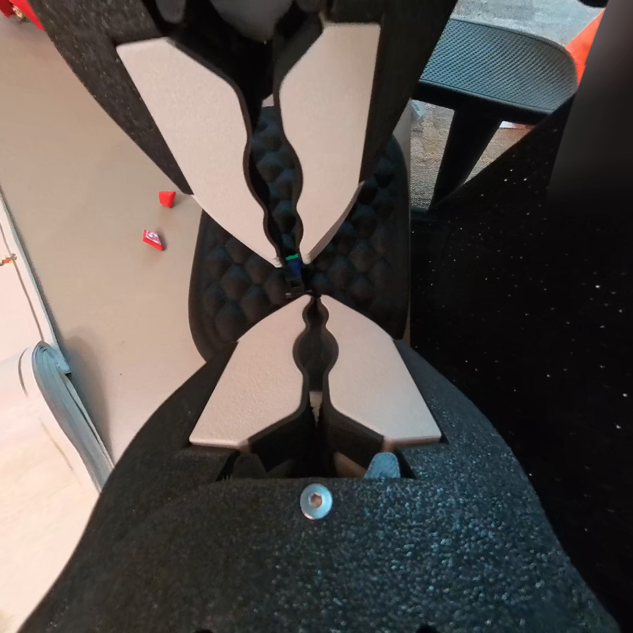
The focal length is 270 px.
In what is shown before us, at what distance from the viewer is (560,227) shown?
0.454 feet

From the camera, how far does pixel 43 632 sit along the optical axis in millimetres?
39

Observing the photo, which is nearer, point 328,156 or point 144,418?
point 328,156

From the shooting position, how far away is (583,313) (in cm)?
12.4

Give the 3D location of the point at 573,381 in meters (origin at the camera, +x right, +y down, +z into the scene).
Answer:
(0.118, 0.030, 0.122)

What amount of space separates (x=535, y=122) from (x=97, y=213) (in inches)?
15.43

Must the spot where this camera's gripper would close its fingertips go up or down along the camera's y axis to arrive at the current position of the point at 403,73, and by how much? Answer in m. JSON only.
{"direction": "up", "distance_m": 0.056}

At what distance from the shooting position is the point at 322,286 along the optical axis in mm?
147

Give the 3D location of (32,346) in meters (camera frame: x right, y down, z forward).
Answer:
(-0.150, 0.016, 0.140)

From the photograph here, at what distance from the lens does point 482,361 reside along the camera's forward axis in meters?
0.15

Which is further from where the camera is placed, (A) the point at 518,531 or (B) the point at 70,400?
(B) the point at 70,400

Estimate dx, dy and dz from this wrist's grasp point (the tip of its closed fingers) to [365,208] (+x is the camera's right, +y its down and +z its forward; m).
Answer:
(0.029, -0.055, 0.013)

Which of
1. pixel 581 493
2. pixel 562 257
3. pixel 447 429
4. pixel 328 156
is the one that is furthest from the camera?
pixel 562 257

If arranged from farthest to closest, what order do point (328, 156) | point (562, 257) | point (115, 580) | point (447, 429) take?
point (562, 257) > point (328, 156) > point (447, 429) > point (115, 580)

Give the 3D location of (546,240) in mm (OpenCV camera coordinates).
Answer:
(125, -41, 144)

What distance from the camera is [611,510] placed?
0.10 m

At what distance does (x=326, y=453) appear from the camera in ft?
0.47

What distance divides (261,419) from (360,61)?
9.5cm

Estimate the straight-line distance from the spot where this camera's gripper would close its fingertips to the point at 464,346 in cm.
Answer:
9.6

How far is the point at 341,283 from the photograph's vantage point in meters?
0.15

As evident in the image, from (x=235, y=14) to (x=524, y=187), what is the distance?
0.17 m

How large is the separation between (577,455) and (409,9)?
0.17 m

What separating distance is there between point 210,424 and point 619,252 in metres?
0.17

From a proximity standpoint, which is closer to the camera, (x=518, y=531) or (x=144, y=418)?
(x=518, y=531)

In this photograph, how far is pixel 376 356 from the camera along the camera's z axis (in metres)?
0.09

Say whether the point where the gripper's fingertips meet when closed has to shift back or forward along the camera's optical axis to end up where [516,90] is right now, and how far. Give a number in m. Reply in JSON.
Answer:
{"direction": "forward", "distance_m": 0.110}

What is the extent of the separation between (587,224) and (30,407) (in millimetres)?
282
